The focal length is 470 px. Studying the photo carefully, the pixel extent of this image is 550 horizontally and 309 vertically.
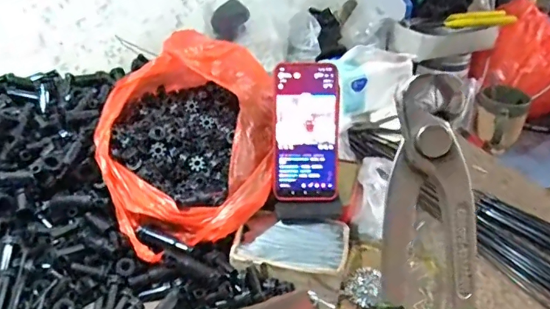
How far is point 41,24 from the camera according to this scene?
72.5 centimetres

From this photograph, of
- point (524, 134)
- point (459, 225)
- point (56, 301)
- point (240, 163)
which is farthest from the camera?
point (524, 134)

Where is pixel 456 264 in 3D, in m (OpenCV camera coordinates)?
(0.071, 0.043, 0.182)

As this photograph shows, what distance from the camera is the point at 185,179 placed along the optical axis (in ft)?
1.84

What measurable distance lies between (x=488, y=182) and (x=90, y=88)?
2.104 ft

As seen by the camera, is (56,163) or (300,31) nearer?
(56,163)

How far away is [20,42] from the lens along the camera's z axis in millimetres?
728

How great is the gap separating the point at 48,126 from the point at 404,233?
1.978 ft

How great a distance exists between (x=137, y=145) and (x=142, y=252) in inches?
5.28

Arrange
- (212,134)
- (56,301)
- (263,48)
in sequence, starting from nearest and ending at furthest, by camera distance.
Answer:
(56,301) < (212,134) < (263,48)

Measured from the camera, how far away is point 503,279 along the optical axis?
1.777 ft

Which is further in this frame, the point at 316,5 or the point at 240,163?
the point at 316,5

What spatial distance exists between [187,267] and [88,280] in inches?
4.21

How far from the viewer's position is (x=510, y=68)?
2.880 ft

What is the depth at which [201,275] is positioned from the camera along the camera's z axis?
1.629 ft

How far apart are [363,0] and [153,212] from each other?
2.153 feet

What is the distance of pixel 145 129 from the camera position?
58.0 cm

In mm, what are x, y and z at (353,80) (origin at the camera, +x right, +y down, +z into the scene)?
(130, -123, 773)

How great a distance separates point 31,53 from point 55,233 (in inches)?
14.28

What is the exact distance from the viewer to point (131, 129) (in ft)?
1.90

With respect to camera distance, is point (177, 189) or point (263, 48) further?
point (263, 48)

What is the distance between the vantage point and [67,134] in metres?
0.63

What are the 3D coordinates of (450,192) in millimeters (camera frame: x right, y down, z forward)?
(68, 15, 179)
